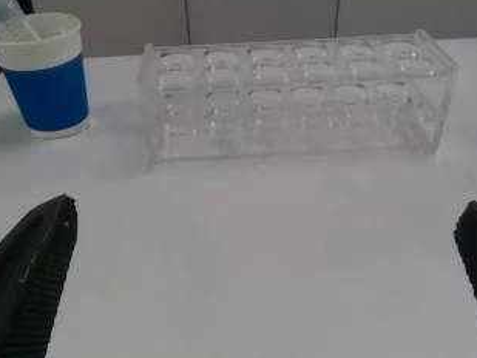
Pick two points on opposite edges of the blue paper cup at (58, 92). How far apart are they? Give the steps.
Actual size ≈ 10.7 cm
Edges: (27, 18), (75, 133)
Size in the image = √((75 − 27)² + (133 − 18)²) = 125 px
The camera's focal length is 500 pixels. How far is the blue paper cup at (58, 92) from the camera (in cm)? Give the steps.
Depth = focal length × actual size ÷ size in the image = 500 × 10.7 ÷ 125 = 42.8 cm
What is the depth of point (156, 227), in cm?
35.4
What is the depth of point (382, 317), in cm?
28.4
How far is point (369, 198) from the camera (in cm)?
36.7
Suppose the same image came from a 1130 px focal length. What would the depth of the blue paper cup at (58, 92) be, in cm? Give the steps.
Depth = focal length × actual size ÷ size in the image = 1130 × 10.7 ÷ 125 = 96.7 cm
